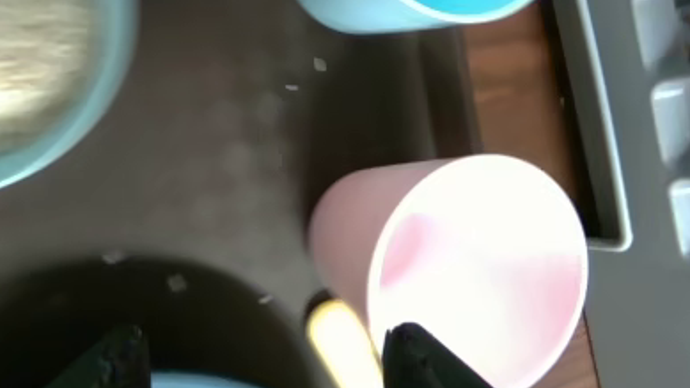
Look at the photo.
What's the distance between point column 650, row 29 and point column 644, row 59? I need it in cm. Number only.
1.2

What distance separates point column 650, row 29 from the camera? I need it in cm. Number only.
23.7

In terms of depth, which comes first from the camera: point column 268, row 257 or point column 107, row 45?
point column 107, row 45

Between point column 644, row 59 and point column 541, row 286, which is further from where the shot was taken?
point column 644, row 59

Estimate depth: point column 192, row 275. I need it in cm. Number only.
23.2

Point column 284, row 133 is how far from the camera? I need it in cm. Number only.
24.1

